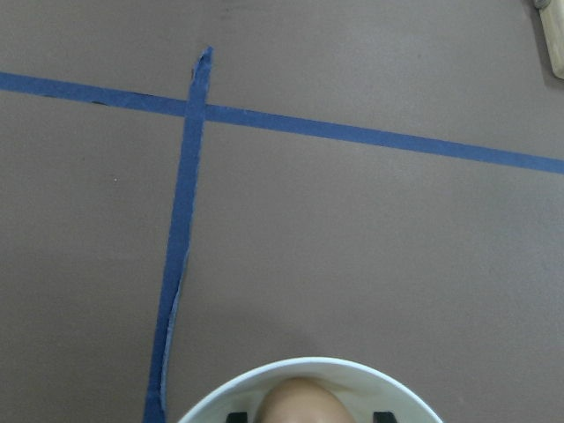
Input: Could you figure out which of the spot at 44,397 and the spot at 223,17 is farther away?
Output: the spot at 223,17
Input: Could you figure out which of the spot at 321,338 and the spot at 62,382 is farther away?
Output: the spot at 321,338
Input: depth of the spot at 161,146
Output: 0.203 m
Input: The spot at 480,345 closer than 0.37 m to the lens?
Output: yes
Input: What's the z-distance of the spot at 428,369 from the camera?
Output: 0.196 m
